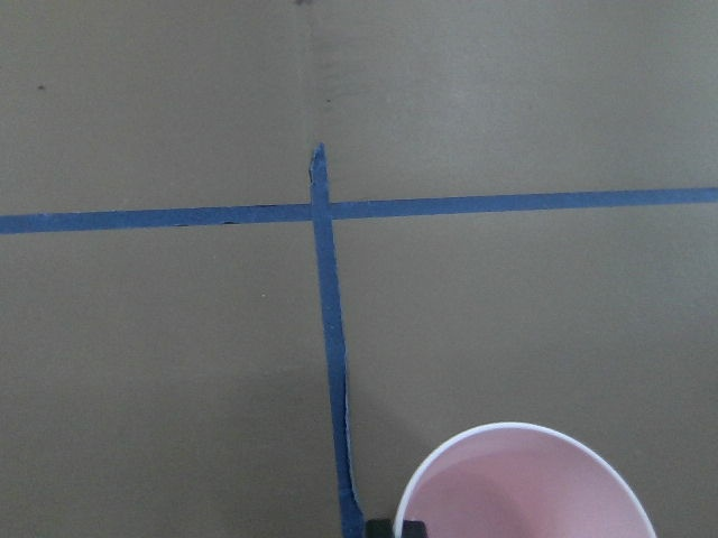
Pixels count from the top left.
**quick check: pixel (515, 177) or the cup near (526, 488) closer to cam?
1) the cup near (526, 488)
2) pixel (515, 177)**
1

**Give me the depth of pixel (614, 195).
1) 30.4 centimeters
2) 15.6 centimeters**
1

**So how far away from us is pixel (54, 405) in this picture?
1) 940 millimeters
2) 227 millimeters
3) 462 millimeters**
2

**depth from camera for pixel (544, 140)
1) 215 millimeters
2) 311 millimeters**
2

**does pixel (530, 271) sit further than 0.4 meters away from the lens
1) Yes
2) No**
2

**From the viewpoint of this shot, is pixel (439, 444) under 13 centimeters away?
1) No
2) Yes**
1

